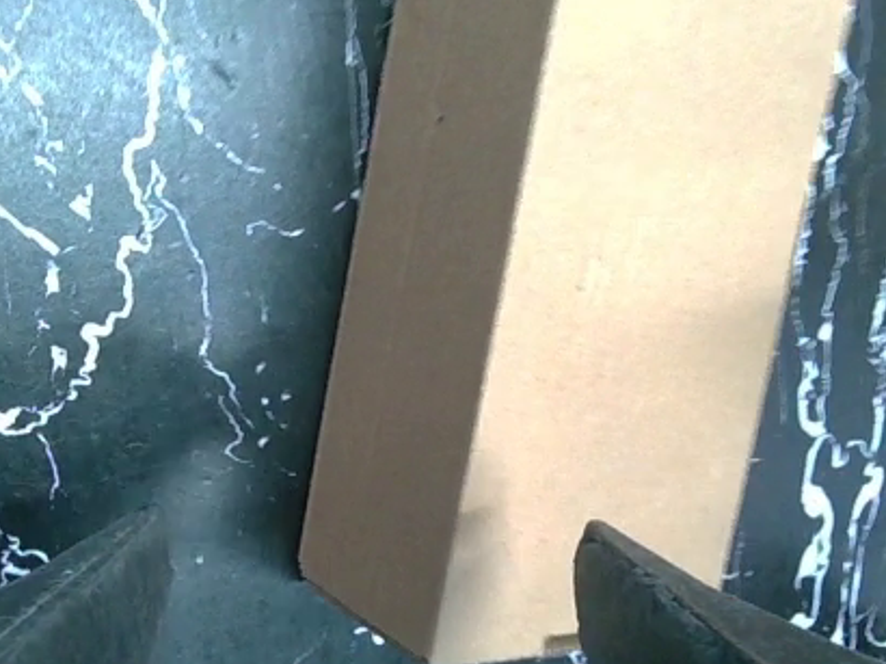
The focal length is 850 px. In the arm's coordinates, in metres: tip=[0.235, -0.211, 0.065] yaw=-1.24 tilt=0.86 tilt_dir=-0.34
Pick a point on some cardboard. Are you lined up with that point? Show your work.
Cardboard: pixel (606, 89)
Spot straight below the gripper: (238, 472)
Offset right in the image ≈ 0.050 m
Offset up in the image ≈ 0.078 m
Image right, in the arm's axes = (cos(yaw), sin(yaw)) = (cos(-1.24), sin(-1.24)) = (0.325, -0.946)
Image up, in the arm's axes = (-sin(yaw), cos(yaw)) = (0.946, 0.325)
Move = offset right * image right + offset up * image up = 0.050 * (0.325, -0.946) + 0.078 * (0.946, 0.325) = (0.090, -0.022) m
New position = tip + move = (0.235, -0.211) + (0.090, -0.022) = (0.325, -0.233) m
Length of the move = sqrt(0.090^2 + (-0.022)^2) = 0.093 m
Lined up (within 0.02 m)? 0.093 >= 0.02, so no
